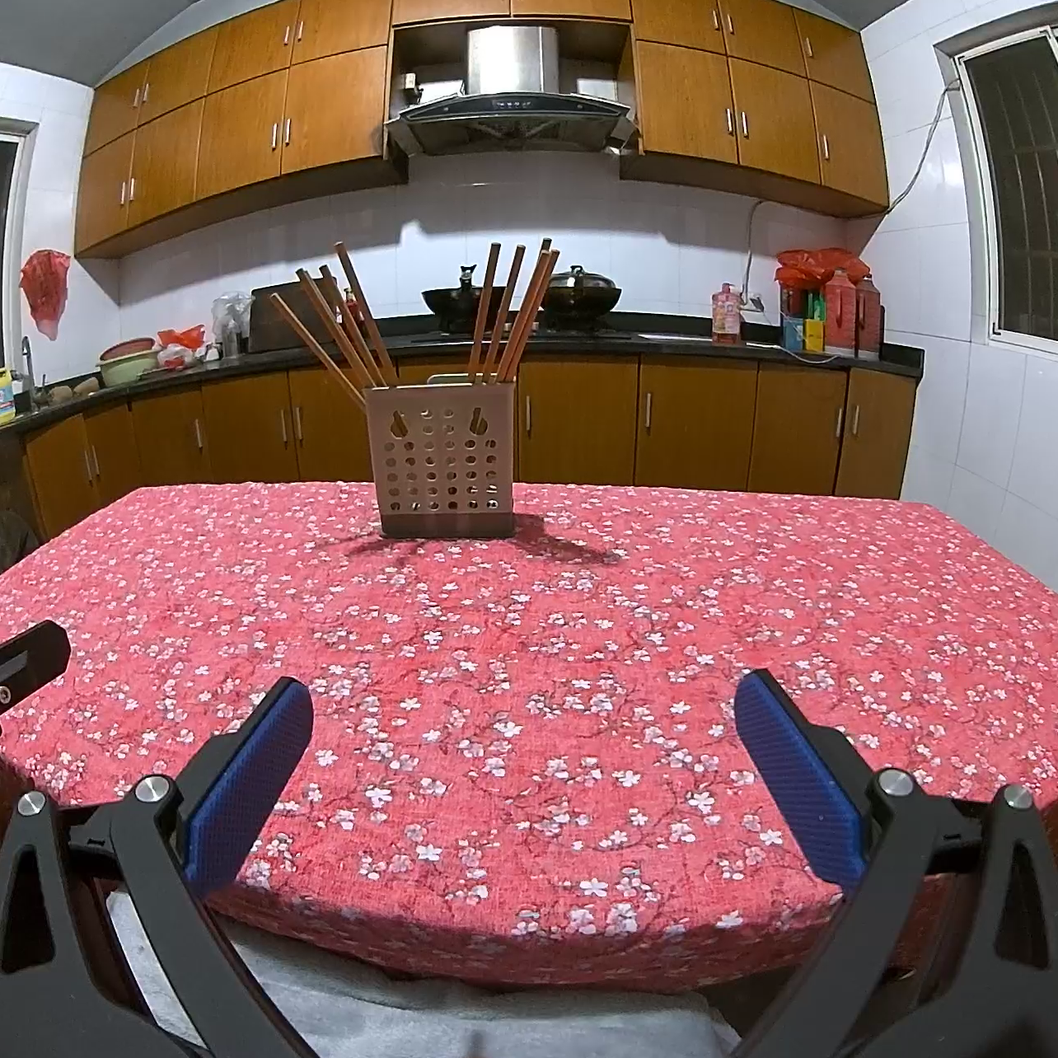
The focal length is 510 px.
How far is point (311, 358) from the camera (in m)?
1.459
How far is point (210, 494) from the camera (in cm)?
58.7
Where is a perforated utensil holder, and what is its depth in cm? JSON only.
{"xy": [441, 441], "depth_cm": 43.2}
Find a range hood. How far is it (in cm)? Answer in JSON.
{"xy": [509, 106], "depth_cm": 125.6}
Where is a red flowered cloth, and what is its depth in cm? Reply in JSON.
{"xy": [523, 790], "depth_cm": 21.1}
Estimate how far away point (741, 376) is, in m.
1.497
